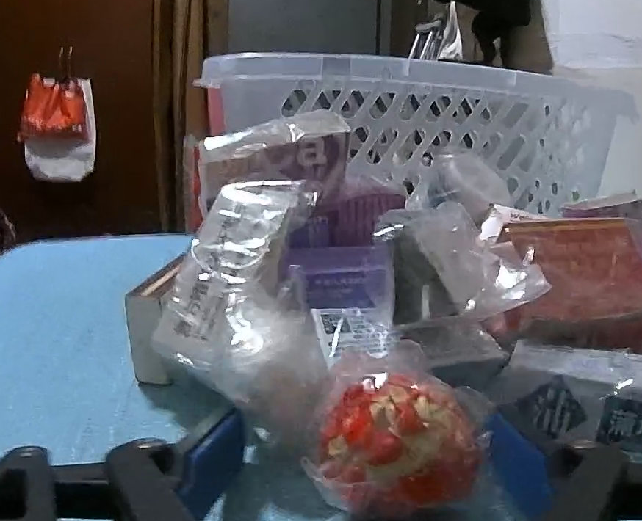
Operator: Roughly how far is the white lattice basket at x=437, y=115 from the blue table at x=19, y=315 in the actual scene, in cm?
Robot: They're about 26.0 centimeters apart.
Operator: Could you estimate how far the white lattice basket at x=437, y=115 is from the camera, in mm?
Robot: 303 millimeters or so.
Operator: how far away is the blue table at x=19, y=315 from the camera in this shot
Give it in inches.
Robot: It's about 10.5 inches away.
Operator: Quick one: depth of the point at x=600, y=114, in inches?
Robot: It's about 12.4 inches away.
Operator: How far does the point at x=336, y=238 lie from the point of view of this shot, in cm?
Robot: I'd say 26.5 centimeters.
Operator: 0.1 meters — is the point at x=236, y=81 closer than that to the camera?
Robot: No
